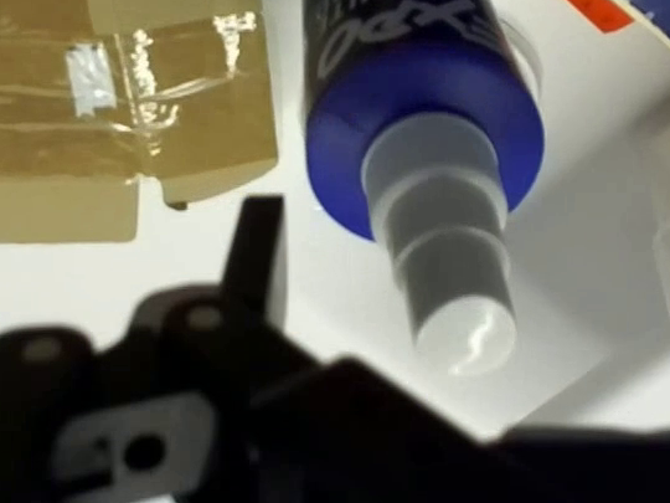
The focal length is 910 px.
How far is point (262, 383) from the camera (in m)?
0.10
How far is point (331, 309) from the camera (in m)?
0.40
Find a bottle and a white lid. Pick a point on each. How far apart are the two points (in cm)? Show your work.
Bottle: pixel (423, 118), depth ≈ 18.0 cm
White lid: pixel (428, 174), depth ≈ 17.1 cm
Difference in the image plane ≈ 1.1 cm
Depth difference = 18.0 − 17.1 = 0.9 cm
Straight-line distance = √(difference in the image plane² + depth difference²) = √(1.1² + 0.9²) = 1.4 cm
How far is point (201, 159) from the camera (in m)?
0.28
